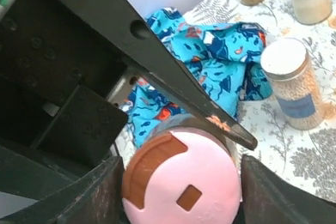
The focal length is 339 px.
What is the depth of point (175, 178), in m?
0.13
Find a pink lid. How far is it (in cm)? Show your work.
Position in the image: (182, 189)
Endpoints: (122, 189), (240, 189)
Span in pixels = 240 - 122 = 118 px
Real span ≈ 4.6 cm
Distance = focal length × real span / span in pixels = 339 × 4.6 / 118 = 13.2 cm
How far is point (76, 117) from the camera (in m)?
0.17
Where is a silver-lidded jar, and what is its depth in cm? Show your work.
Position in the image: (288, 82)
Endpoints: (272, 93), (314, 76)
Span in pixels = √((314 - 272)² + (93 - 76)²) = 45 px
Real span ≈ 5.7 cm
Distance = focal length × real span / span in pixels = 339 × 5.7 / 45 = 42.9 cm
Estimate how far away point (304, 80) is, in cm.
42.0
